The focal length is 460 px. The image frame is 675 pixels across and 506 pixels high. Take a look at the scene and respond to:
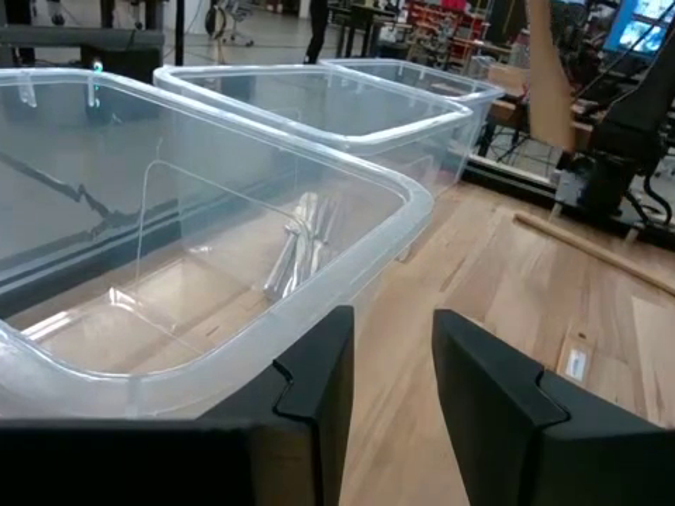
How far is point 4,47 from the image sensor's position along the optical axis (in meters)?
2.76

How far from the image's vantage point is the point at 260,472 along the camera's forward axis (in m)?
0.04

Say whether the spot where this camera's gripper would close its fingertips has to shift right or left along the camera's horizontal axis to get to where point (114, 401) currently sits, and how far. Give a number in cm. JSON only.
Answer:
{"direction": "left", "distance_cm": 6.5}

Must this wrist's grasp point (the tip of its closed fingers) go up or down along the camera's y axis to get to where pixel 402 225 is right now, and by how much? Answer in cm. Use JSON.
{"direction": "up", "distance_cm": 3.2}

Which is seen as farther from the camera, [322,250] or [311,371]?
[322,250]

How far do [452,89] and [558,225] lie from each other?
245mm

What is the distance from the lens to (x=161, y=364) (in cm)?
29.2

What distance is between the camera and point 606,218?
0.65 m

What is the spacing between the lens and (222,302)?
359mm

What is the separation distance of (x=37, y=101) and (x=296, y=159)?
0.17m

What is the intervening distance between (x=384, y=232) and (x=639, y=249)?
56.9 cm

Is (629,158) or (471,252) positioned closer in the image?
(471,252)

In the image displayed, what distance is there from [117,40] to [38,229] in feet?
11.07

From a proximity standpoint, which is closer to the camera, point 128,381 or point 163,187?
point 128,381

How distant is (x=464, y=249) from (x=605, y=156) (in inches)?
11.75

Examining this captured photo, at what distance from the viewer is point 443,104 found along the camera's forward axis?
1.511ft

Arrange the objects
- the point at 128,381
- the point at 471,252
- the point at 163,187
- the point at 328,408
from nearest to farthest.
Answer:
the point at 328,408 → the point at 128,381 → the point at 163,187 → the point at 471,252

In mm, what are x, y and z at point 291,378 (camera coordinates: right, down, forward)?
(-7, 19, 70)

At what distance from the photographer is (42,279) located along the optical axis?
0.33 m

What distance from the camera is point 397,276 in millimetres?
439

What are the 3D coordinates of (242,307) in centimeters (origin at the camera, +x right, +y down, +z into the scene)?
(-7.4, 4.2, 35.8)

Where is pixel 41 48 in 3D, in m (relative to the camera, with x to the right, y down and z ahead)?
(-1.974, -1.367, 3.096)

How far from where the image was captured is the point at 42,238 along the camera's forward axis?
1.080 ft

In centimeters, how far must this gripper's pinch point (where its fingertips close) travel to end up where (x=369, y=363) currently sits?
22.6

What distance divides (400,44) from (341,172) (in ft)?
19.09

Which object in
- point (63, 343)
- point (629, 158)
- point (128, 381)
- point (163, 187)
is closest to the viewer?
point (128, 381)

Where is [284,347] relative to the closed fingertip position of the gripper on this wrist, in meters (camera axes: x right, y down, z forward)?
(-0.029, 0.006, 0.018)
